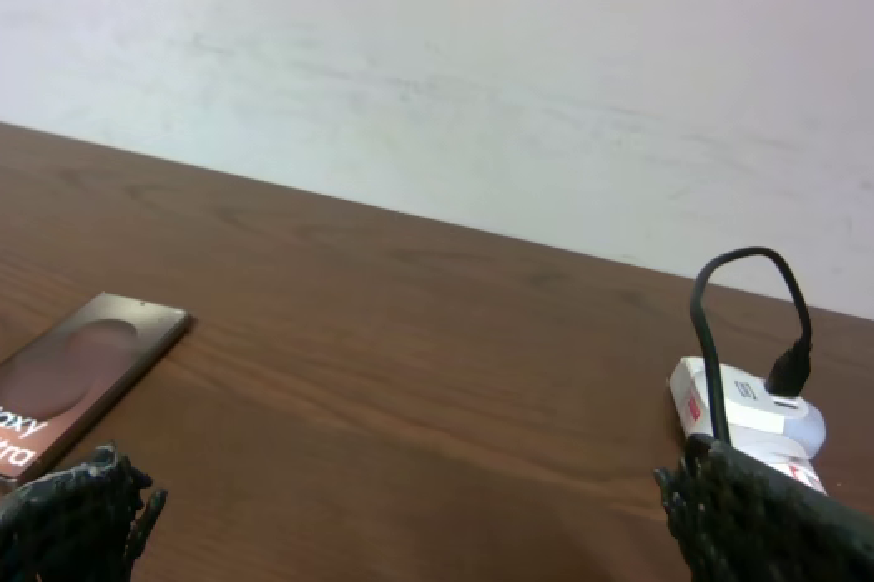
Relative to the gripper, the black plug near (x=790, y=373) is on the right.
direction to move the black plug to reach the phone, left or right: left
